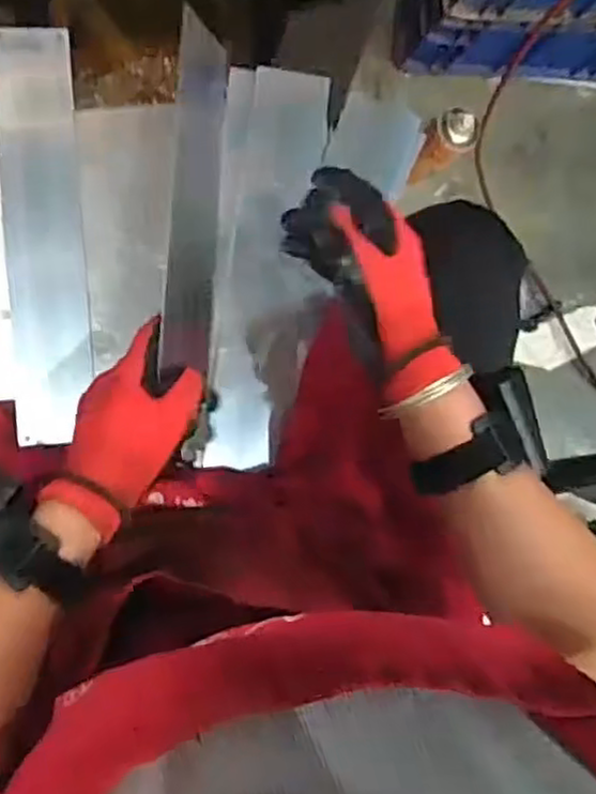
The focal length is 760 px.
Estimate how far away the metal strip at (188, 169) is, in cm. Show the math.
Endpoints: (205, 27), (183, 367)
Real size ~ 24.5 cm
Apparent size = sqrt((205 - 183)**2 + (367 - 27)**2) = 341 px
Depth = focal length * real size / apparent size = 760 * 24.5 / 341 = 54.6 cm
